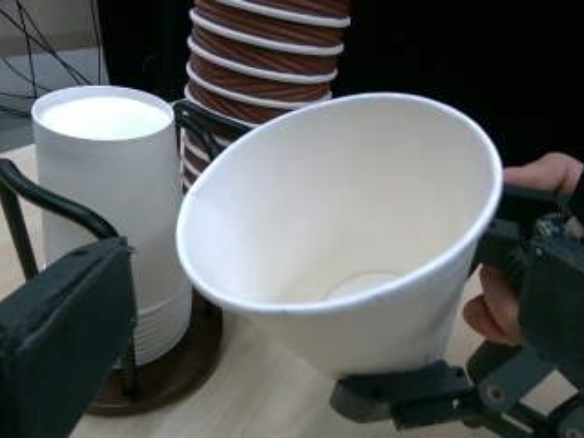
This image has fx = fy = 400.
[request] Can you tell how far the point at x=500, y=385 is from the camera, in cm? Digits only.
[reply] 13
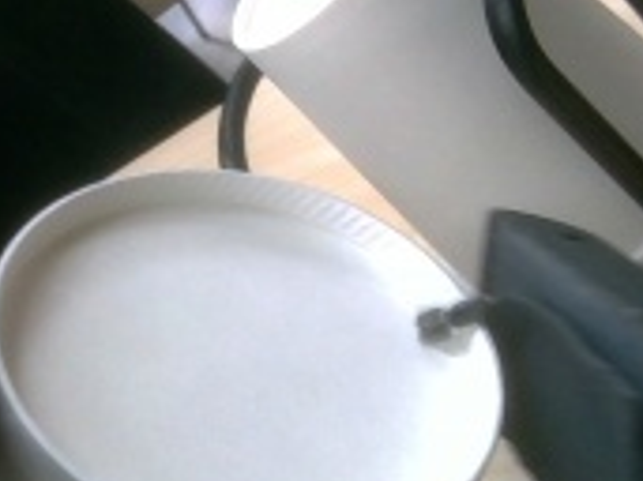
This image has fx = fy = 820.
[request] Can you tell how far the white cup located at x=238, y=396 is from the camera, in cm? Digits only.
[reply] 8
